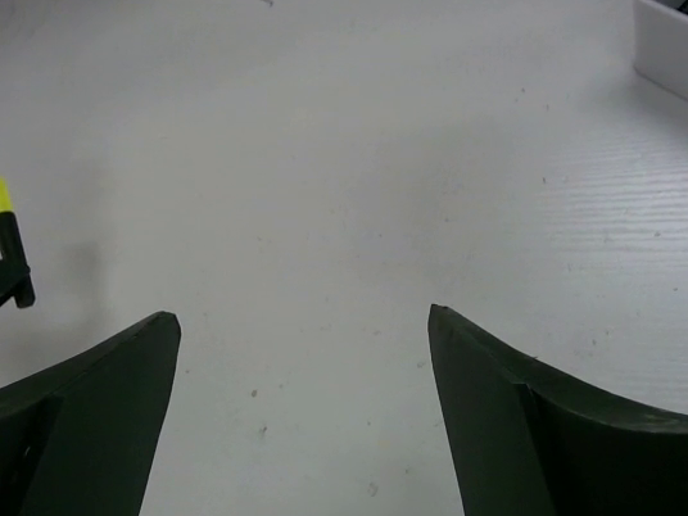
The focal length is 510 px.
the white tray seen at column 675, row 39 to the yellow highlighter seen at column 0, row 206 dist ... 436 millimeters
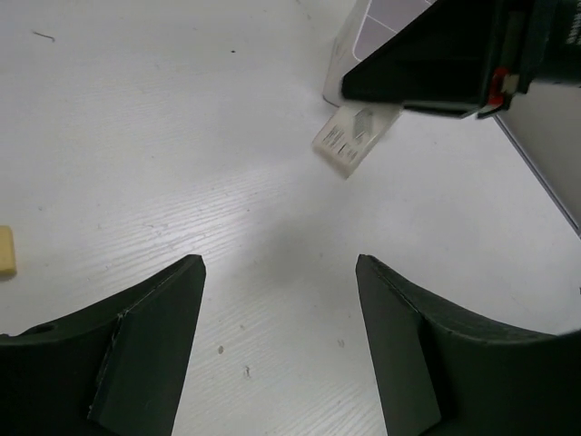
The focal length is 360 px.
the small white eraser block seen at column 356, row 138 to the tray seen at column 363, row 36 dist ... 250 millimeters
